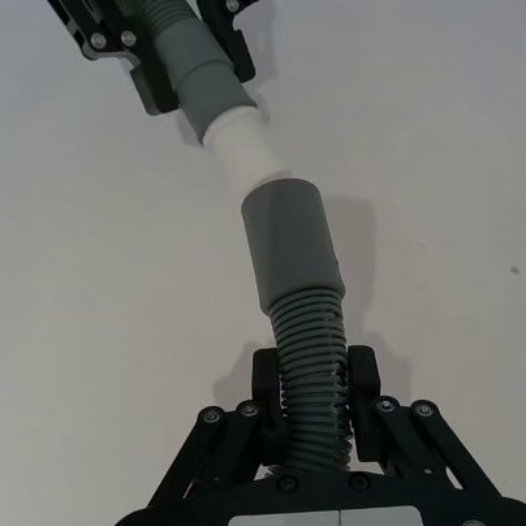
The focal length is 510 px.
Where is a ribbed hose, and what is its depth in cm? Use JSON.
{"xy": [307, 319], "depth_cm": 16.4}
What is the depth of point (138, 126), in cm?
27.2
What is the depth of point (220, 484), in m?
0.128
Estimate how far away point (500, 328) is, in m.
0.272
